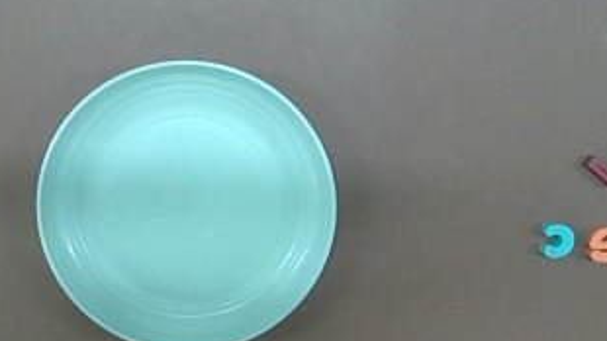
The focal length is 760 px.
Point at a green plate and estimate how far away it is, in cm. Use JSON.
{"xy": [186, 202], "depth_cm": 52.3}
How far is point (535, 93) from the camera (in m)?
0.517
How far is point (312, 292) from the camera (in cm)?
53.9
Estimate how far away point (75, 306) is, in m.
0.539
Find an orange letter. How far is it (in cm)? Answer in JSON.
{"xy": [606, 243], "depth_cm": 53.0}
